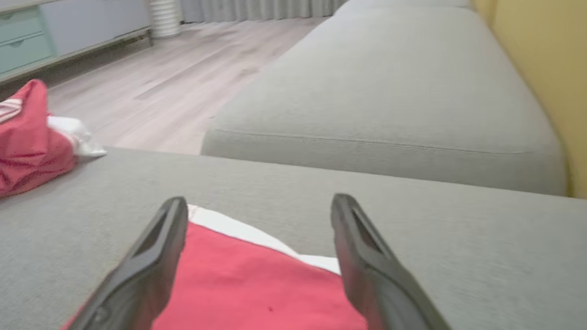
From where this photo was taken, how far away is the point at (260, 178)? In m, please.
0.39
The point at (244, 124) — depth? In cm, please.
61
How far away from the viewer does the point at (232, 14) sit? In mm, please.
3887
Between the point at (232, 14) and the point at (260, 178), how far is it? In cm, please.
391
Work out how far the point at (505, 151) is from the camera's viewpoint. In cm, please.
51
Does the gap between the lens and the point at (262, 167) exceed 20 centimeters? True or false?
True.
